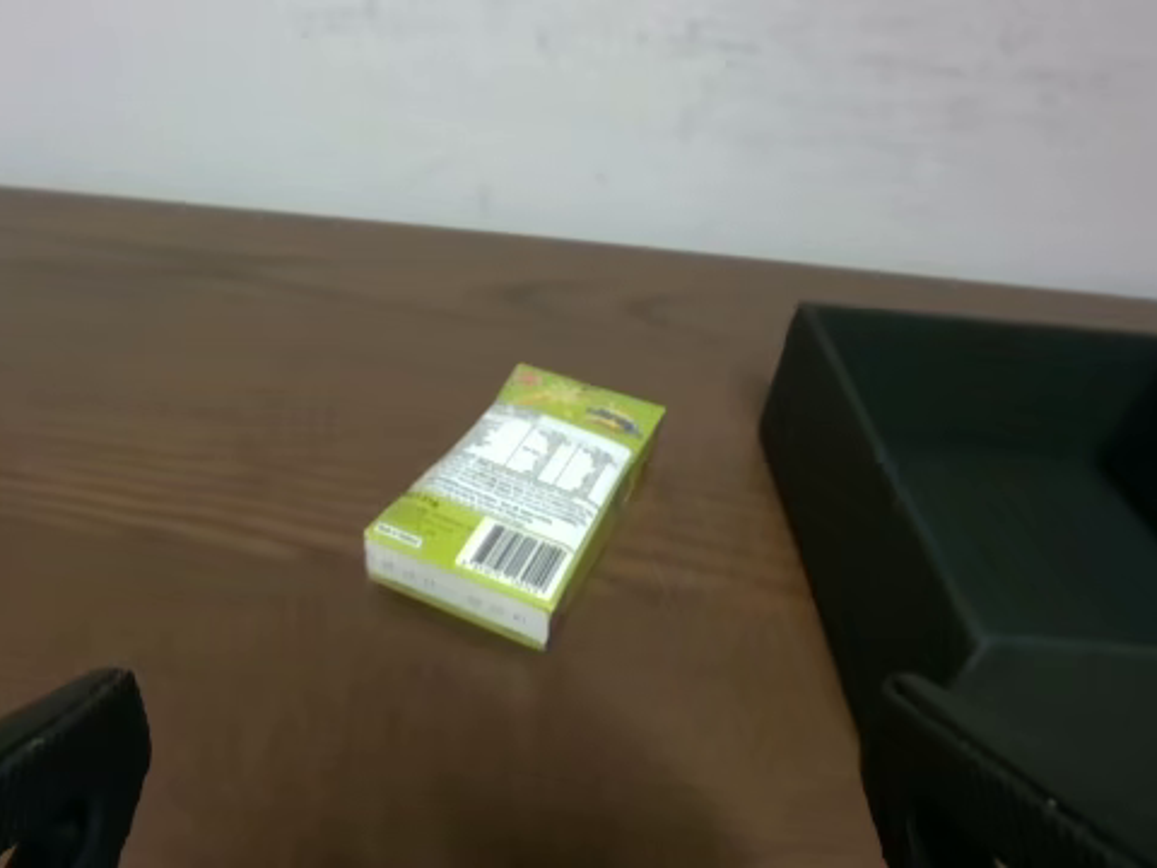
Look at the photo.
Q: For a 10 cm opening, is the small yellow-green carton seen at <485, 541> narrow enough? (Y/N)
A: Y
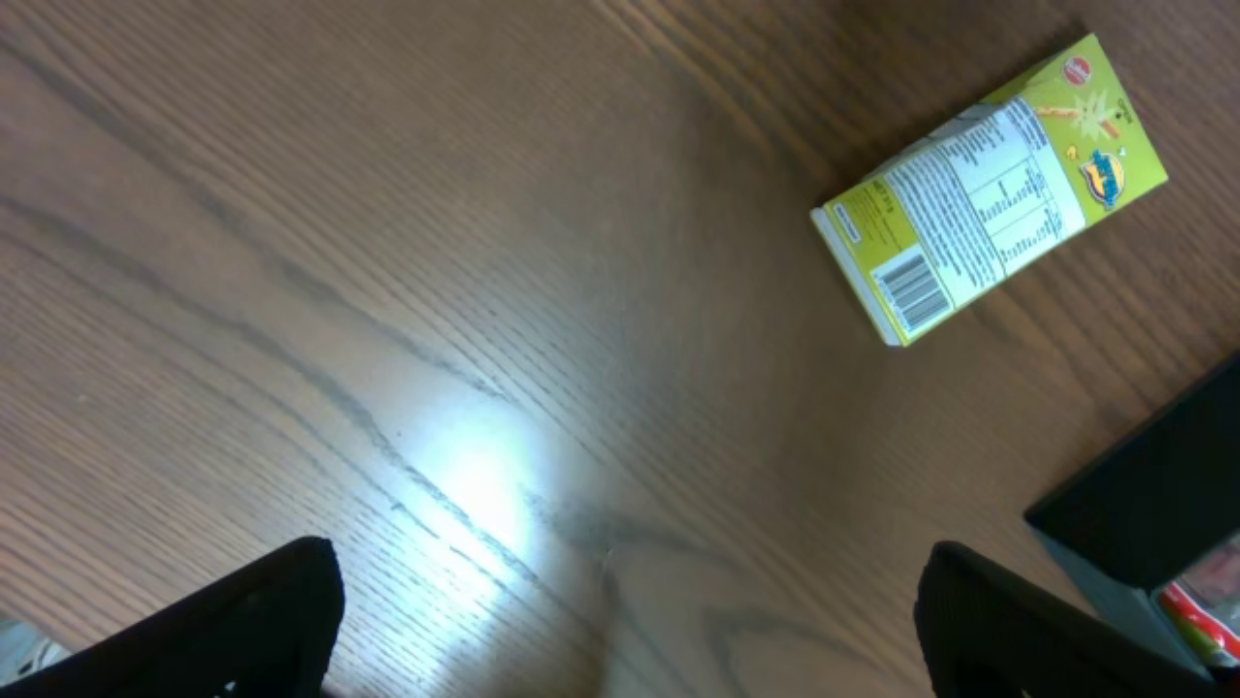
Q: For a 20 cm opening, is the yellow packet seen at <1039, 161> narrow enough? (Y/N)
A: Y
